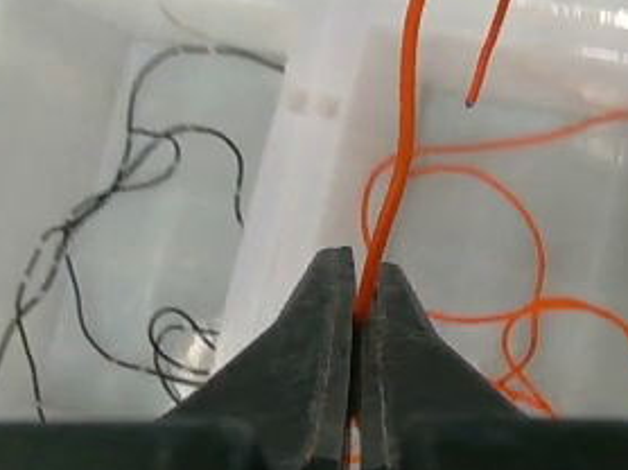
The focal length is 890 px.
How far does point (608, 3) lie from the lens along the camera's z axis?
215 mm

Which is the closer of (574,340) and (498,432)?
(498,432)

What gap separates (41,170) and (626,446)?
0.989 ft

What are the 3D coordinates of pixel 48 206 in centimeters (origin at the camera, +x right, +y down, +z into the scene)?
(-9.5, -1.1, 32.4)

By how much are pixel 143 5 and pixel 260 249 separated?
0.096 meters

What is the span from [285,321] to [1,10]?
0.672ft

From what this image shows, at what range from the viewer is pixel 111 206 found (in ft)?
1.126

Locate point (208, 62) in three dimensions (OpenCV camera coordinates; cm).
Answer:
(-3.9, -6.6, 33.5)

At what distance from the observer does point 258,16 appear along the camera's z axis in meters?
0.262

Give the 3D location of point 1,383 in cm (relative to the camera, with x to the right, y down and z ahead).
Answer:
(-11.0, 5.2, 32.3)

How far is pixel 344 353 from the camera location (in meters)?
0.103

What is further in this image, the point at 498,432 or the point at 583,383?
the point at 583,383

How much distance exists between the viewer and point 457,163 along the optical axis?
301 mm

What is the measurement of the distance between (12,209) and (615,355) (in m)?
0.205

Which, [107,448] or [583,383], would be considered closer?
[107,448]

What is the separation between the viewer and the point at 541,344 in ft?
0.944

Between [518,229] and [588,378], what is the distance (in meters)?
0.053

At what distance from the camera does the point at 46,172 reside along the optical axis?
12.49 inches

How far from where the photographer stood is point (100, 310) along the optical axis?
0.341 meters

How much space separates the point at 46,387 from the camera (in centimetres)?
34.7

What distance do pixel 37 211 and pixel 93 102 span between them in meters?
0.046
